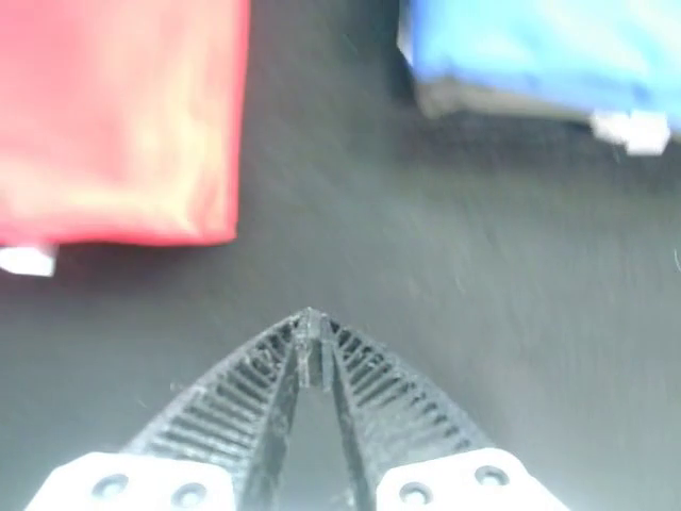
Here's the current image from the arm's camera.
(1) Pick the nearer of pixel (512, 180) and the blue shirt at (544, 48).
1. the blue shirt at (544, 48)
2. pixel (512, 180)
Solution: 1. the blue shirt at (544, 48)
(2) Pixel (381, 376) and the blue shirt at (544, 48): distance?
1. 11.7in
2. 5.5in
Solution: 2. 5.5in
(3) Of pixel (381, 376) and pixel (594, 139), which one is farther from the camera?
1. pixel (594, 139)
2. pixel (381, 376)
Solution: 1. pixel (594, 139)
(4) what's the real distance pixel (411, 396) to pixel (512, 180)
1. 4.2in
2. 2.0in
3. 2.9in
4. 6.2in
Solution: 4. 6.2in
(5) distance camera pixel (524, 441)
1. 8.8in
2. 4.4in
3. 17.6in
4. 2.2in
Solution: 1. 8.8in
